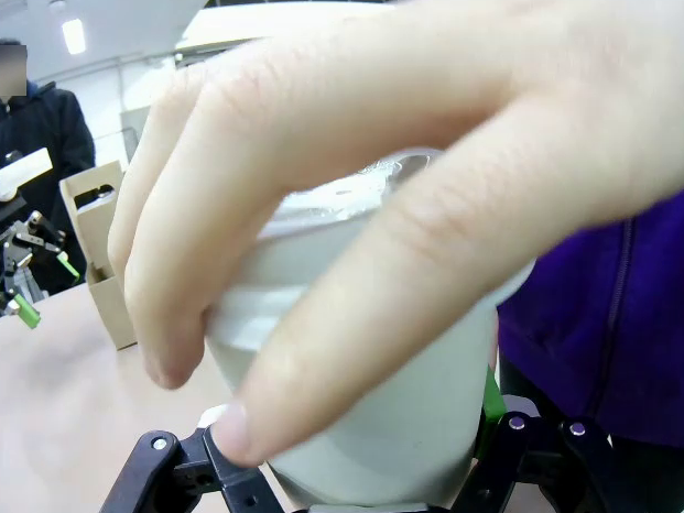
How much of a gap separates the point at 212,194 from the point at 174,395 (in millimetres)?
352

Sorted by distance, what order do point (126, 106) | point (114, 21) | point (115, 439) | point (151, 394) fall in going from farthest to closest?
point (126, 106) → point (114, 21) → point (151, 394) → point (115, 439)

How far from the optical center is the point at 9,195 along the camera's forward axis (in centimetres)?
31.1

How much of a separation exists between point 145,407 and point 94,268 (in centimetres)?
26.2

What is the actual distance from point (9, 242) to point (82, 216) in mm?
129

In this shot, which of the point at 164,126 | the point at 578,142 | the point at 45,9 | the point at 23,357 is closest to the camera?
the point at 578,142

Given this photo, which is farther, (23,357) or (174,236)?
(23,357)

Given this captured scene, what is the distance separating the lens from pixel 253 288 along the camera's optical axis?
0.076 meters

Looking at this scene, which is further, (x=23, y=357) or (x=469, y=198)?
(x=23, y=357)

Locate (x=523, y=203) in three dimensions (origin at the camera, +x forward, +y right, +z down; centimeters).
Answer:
(5.3, 2.6, -0.8)

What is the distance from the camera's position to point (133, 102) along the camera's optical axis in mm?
5241

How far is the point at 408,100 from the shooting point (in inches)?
2.41

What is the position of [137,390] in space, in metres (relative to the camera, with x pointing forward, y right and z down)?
(0.366, -0.214, 0.139)

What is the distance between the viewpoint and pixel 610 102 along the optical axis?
5.3cm

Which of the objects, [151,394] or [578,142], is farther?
[151,394]

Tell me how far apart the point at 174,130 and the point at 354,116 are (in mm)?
40

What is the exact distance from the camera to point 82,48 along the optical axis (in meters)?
3.670

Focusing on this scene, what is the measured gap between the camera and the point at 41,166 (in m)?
0.338

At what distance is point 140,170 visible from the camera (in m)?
0.081

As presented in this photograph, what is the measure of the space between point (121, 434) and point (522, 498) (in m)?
0.329

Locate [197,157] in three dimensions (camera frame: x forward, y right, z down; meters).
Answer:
(0.064, -0.025, -0.017)

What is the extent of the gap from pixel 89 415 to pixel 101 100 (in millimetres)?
6225

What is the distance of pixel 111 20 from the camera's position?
10.773 feet
